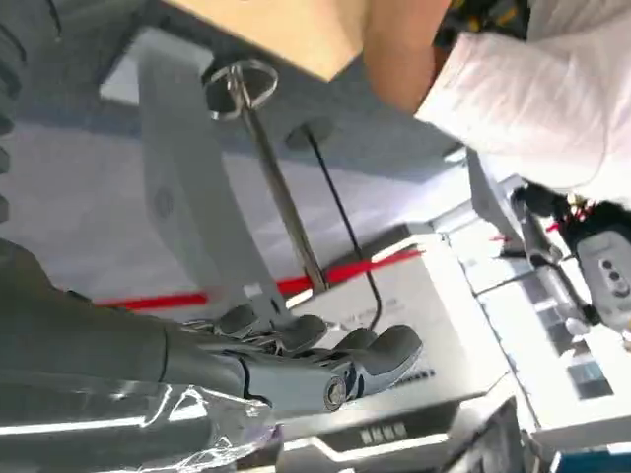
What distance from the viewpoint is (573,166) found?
56.1 cm

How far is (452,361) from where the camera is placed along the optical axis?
16.609 ft

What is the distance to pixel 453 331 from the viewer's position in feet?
16.664

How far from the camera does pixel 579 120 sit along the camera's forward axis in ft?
1.743

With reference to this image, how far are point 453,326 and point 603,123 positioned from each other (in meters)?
4.869

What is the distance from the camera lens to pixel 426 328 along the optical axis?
17.428 feet

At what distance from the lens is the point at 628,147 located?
0.545 meters

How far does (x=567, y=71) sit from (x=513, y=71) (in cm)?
6.5

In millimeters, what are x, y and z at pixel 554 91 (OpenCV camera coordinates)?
(286, -174, 525)

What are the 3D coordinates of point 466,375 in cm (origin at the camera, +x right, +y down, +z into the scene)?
(171.5, 159.0, 492.3)

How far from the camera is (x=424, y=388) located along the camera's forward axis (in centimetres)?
529.8

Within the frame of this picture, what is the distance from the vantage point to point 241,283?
117.7cm

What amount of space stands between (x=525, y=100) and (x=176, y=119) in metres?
1.112

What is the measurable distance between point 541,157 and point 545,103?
0.225 ft

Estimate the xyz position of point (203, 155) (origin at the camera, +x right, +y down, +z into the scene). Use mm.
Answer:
(-369, -267, 1385)

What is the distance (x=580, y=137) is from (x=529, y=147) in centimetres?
5.6

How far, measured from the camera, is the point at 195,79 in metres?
1.534
